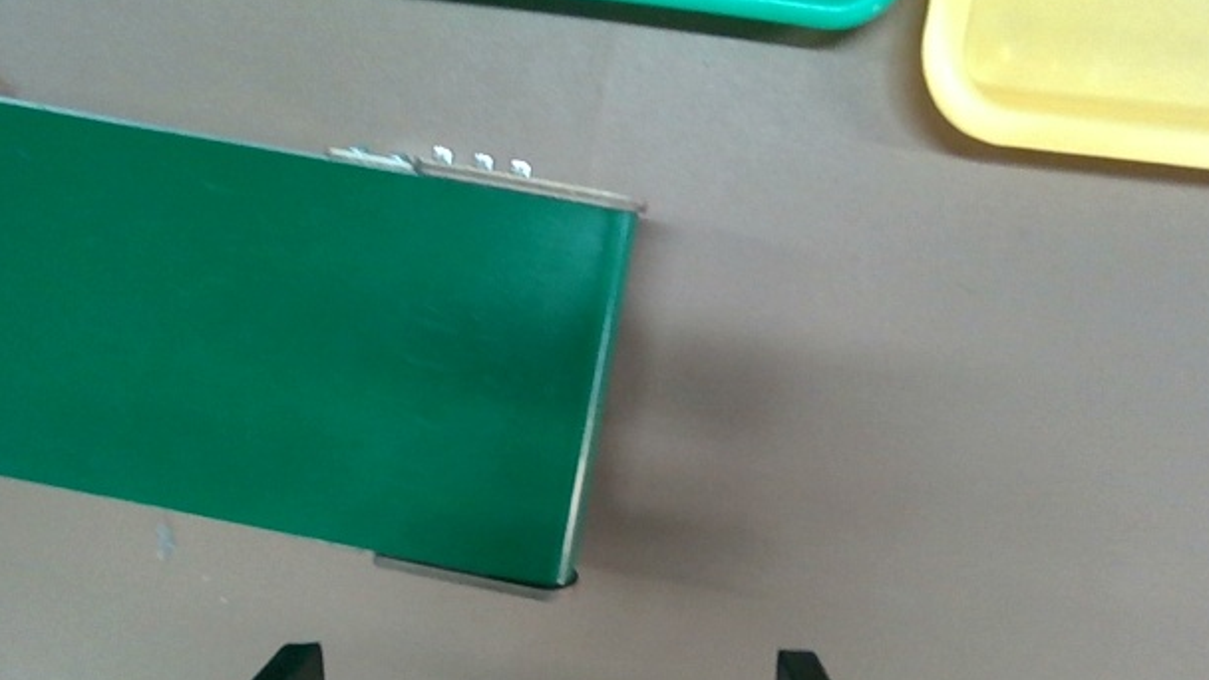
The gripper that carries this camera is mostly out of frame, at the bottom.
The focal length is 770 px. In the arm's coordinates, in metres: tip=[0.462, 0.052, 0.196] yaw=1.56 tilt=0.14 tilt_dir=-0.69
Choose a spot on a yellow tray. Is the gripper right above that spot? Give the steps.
Yellow tray: pixel (1082, 26)
Spot straight below the gripper: (616, 422)
Offset right in the image ≈ 0.186 m
Offset up in the image ≈ 0.167 m
Image right, in the arm's axes = (cos(yaw), sin(yaw)) = (cos(1.56), sin(1.56)) = (0.011, 1.000)
Image up, in the arm's axes = (-sin(yaw), cos(yaw)) = (-1.000, 0.011)
Move = offset right * image right + offset up * image up = 0.186 * (0.011, 1.000) + 0.167 * (-1.000, 0.011) = (-0.165, 0.188) m
New position = tip + move = (0.462, 0.052) + (-0.165, 0.188) = (0.297, 0.240) m
Length of the move = sqrt((-0.165)^2 + 0.188^2) = 0.250 m
Lined up (within 0.02 m)? 0.250 >= 0.02, so no
